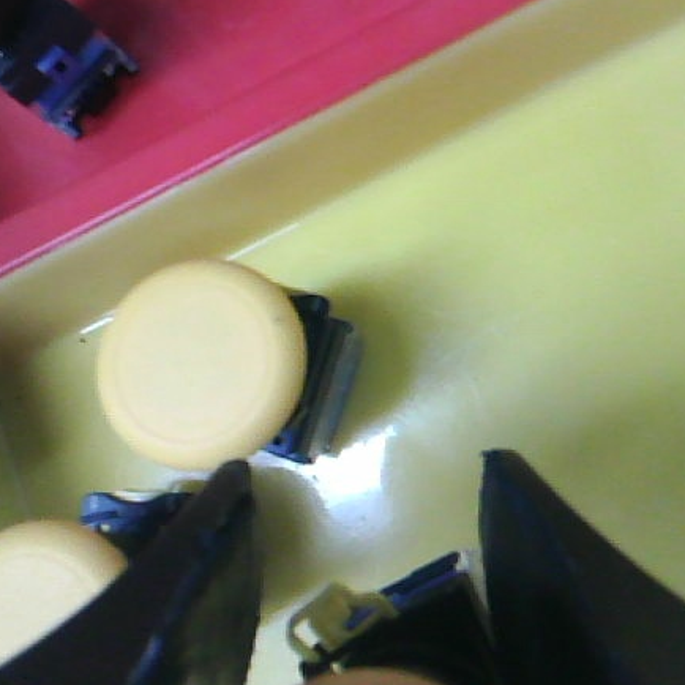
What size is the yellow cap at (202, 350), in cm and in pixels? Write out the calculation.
True size ≈ 3.8 cm
Endpoints: (202, 261), (202, 469)
Apparent size = 469 − 261 = 208 px
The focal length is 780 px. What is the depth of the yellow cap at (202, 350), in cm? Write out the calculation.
Depth = focal length × true size ÷ apparent size = 780 × 3.8 ÷ 208 = 14.2 cm
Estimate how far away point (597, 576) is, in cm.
7.9
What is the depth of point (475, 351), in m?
0.210
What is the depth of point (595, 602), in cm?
7.4
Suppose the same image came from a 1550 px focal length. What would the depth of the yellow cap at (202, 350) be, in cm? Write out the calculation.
Depth = focal length × true size ÷ apparent size = 1550 × 3.8 ÷ 208 = 28.3 cm
